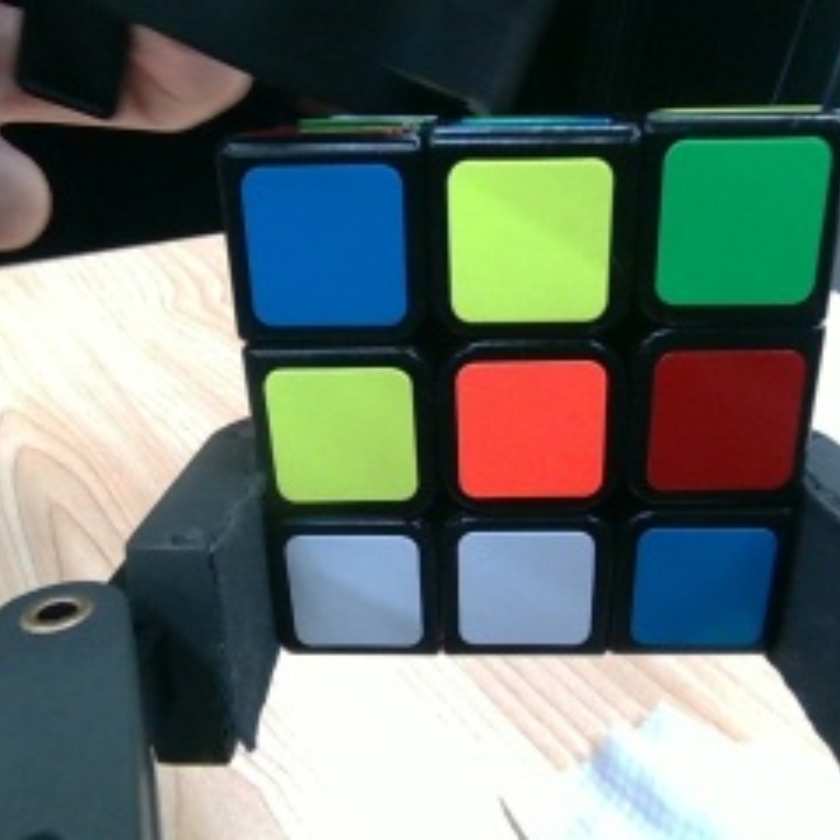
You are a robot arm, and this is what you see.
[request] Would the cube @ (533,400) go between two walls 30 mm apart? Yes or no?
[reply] No
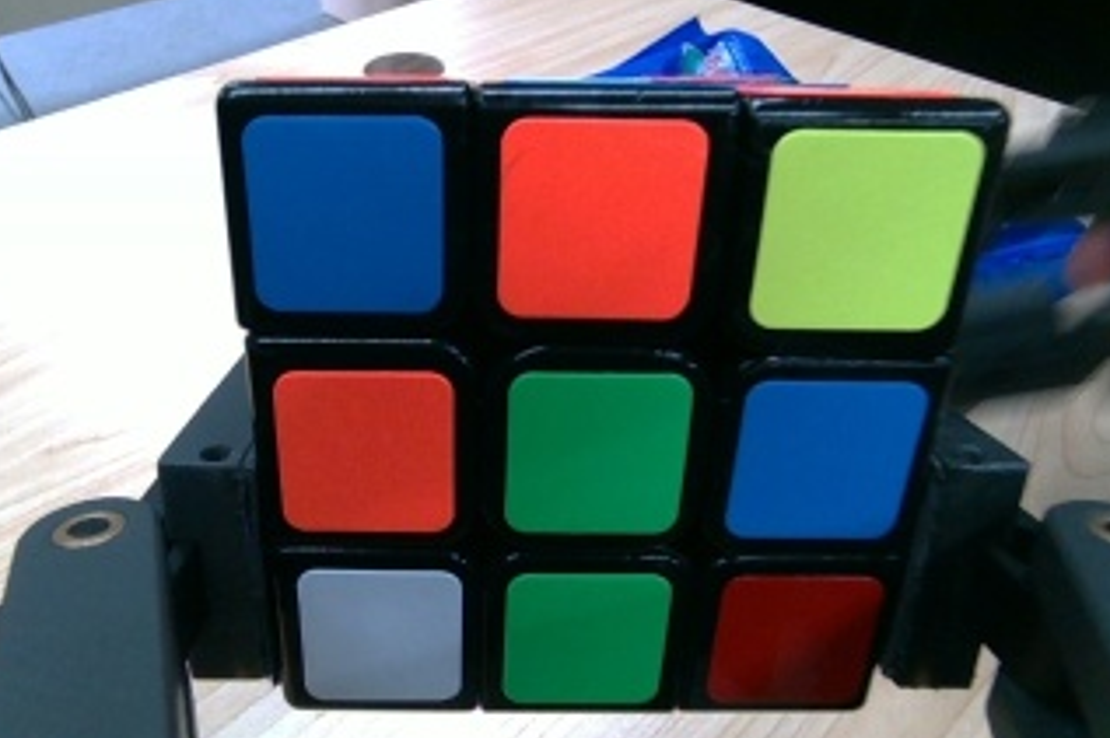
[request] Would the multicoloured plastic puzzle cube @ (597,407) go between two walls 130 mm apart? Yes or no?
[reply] Yes
